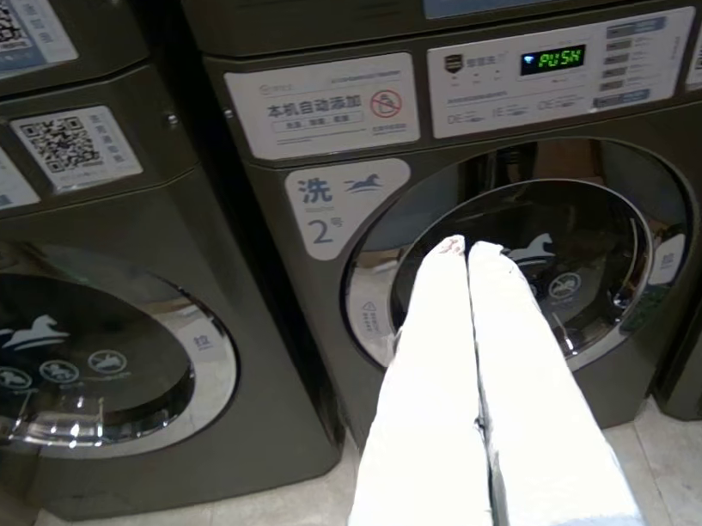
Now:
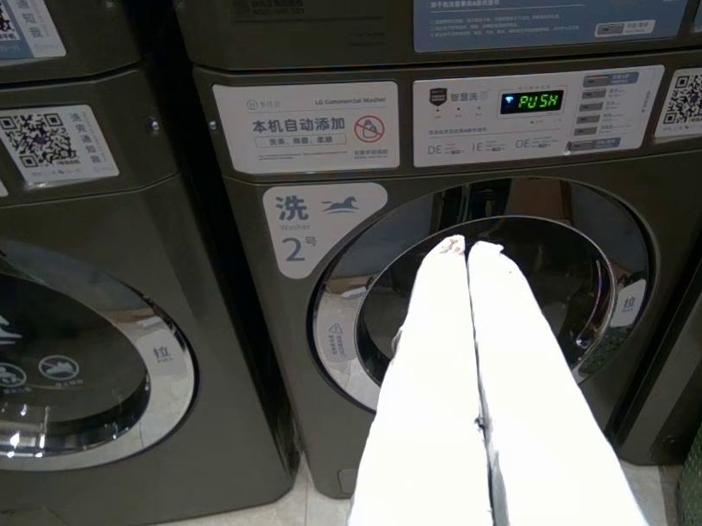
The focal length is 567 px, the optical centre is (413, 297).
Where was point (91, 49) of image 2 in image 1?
[101, 49]
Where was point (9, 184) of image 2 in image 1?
[39, 190]
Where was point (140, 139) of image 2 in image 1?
[159, 135]
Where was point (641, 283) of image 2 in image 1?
[679, 237]
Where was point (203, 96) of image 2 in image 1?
[216, 86]
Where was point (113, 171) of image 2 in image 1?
[137, 169]
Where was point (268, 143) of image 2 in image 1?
[285, 128]
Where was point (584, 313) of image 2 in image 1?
[621, 271]
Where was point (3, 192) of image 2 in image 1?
[35, 198]
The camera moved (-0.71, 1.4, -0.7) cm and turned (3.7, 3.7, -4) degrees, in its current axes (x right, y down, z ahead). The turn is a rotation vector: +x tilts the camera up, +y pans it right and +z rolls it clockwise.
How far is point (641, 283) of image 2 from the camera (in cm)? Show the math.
Same point in image 1: (679, 237)
Lens distortion: small
Without the rotation = (679, 237) rotated by (-3.7, -3.7, 4) degrees = (637, 292)
Shift in y = 292 - 283 = 9 px, too small to triangulate
Estimated depth: about 89.8 cm
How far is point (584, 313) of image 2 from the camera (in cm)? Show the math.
Same point in image 1: (621, 271)
Lens distortion: small
Without the rotation = (621, 271) rotated by (-3.7, -3.7, 4) degrees = (580, 321)
Shift in y = 321 - 313 = 8 px, too small to triangulate
Estimated depth: about 94.1 cm
